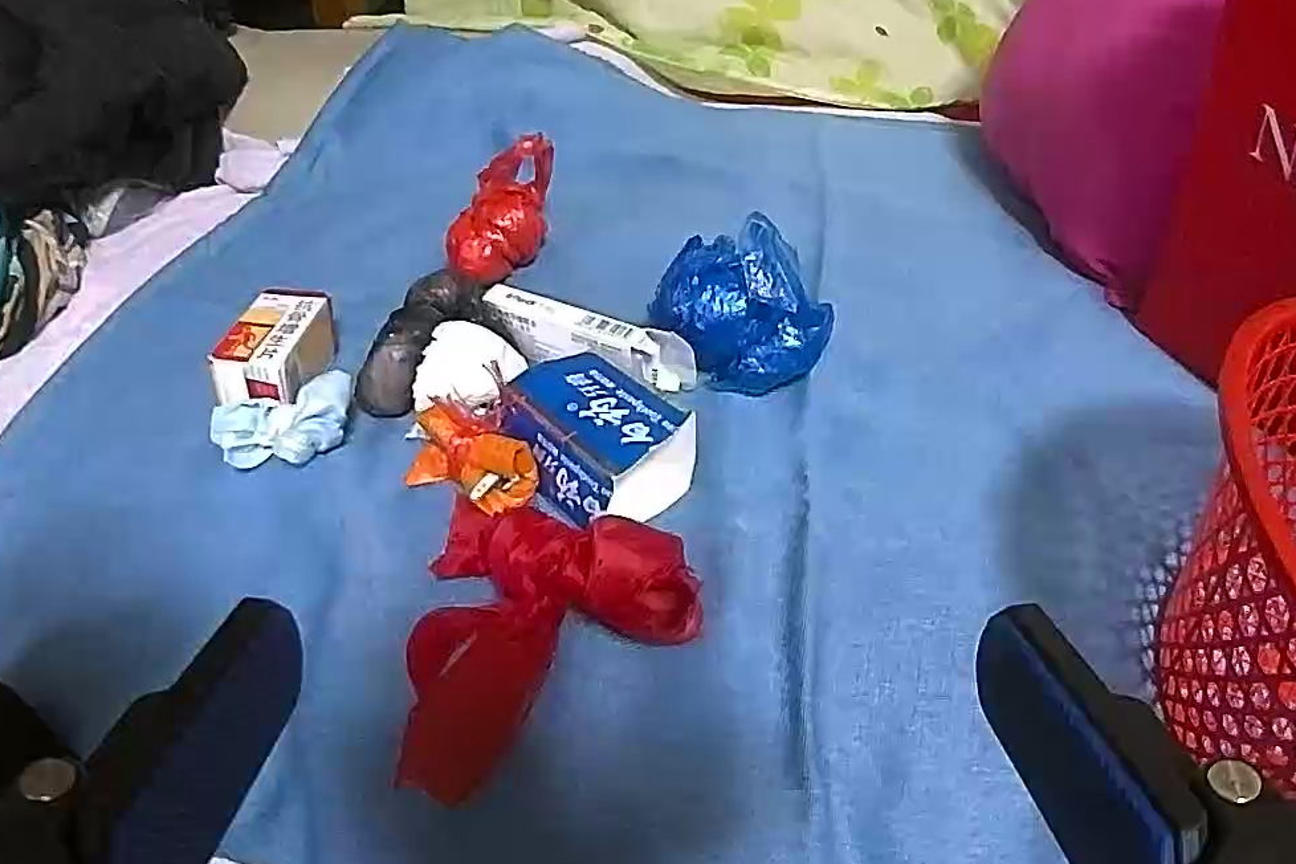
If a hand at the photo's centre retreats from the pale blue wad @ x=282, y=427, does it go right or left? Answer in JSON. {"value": "right"}
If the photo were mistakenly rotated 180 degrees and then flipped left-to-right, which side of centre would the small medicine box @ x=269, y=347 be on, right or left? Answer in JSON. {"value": "left"}
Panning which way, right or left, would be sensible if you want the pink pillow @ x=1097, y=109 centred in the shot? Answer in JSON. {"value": "right"}
